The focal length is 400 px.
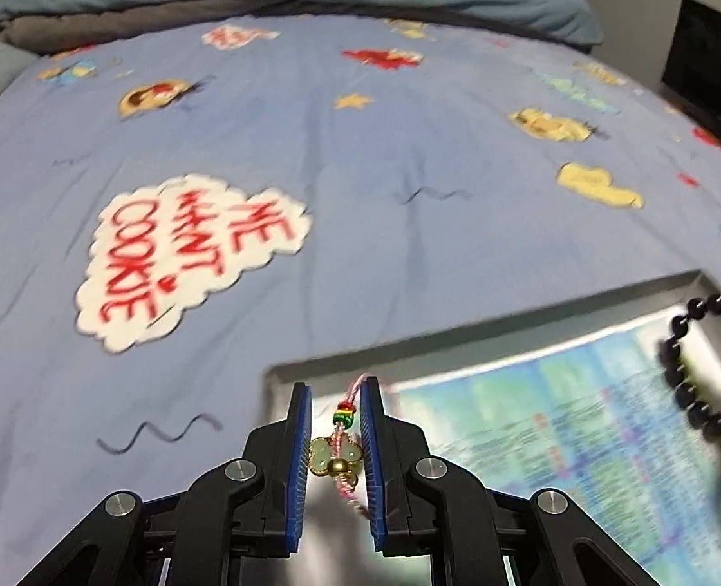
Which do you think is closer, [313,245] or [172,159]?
[313,245]

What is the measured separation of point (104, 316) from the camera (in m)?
0.187

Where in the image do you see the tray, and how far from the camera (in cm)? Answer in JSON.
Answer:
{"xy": [473, 335], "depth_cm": 17.1}

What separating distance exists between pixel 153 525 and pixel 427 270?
19.9 centimetres

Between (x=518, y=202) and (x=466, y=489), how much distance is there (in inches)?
10.55

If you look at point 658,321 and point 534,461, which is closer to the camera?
point 534,461

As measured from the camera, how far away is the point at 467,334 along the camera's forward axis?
0.556 ft

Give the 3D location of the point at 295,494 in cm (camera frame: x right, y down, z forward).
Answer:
(-1.2, 3.9, 6.8)

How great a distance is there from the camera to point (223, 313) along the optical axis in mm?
199

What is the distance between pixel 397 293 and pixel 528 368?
8.2 centimetres

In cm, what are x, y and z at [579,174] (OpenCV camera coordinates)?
(21.6, -11.6, 33.5)

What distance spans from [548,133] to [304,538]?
454 millimetres

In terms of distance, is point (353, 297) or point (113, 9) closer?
point (353, 297)

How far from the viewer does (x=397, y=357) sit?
0.544 ft

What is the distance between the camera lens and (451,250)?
0.806ft

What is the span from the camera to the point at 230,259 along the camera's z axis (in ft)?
0.740

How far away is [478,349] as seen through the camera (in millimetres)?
178

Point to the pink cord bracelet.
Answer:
[342, 454]

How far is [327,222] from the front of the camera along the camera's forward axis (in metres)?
0.255
